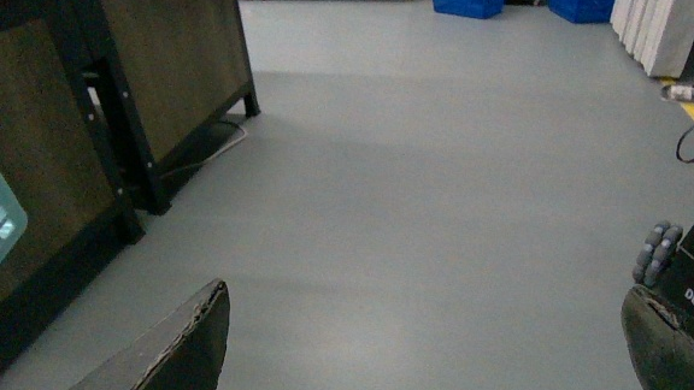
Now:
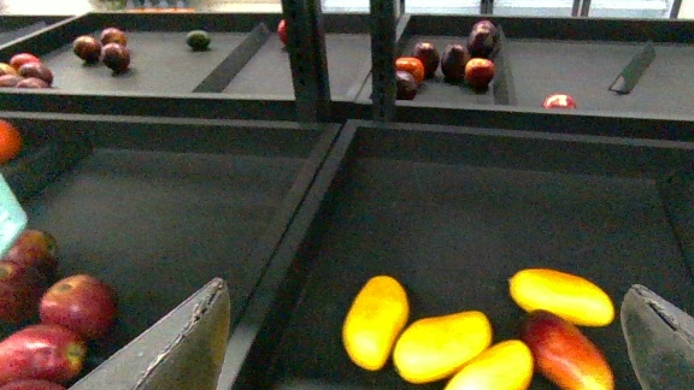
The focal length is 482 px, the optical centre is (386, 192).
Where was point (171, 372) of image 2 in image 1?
on the gripper
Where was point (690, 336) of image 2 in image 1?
on the gripper
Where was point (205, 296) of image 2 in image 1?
on the gripper
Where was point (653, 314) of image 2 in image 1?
on the gripper
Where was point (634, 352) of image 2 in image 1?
on the gripper
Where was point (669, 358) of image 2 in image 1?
on the gripper
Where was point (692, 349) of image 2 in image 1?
on the gripper
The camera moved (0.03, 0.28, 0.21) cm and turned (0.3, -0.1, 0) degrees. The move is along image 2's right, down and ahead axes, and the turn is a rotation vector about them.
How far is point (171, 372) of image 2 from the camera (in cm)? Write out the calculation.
In image 1: it moves with the camera, so can't triangulate
Depth ≈ 7.6 cm
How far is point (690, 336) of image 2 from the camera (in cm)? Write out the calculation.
In image 1: it moves with the camera, so can't triangulate
Depth ≈ 8.1 cm
